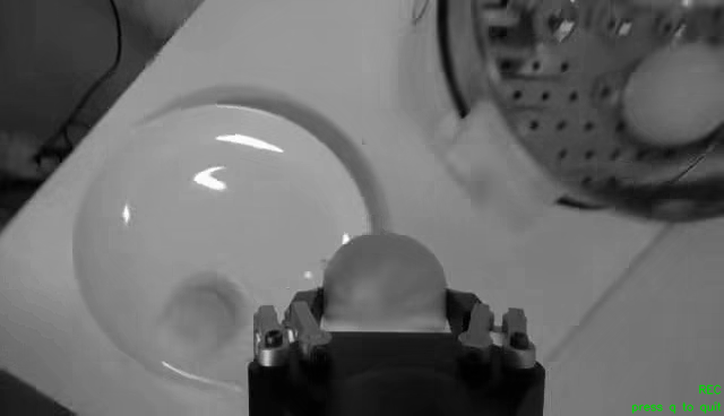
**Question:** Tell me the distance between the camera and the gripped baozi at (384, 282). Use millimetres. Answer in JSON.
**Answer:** {"estimate_mm": 221}

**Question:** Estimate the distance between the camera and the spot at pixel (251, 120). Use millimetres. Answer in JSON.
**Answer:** {"estimate_mm": 392}

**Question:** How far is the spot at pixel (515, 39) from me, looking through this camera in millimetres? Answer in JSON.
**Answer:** {"estimate_mm": 290}

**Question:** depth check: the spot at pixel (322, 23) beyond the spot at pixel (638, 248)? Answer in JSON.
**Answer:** {"estimate": false}

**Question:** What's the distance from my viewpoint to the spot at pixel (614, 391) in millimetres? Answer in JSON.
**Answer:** {"estimate_mm": 481}

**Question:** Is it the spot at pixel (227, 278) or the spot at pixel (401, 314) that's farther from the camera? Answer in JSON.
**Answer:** {"estimate": "spot at pixel (227, 278)"}

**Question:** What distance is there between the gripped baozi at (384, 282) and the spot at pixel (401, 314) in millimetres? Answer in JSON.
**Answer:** {"estimate_mm": 21}

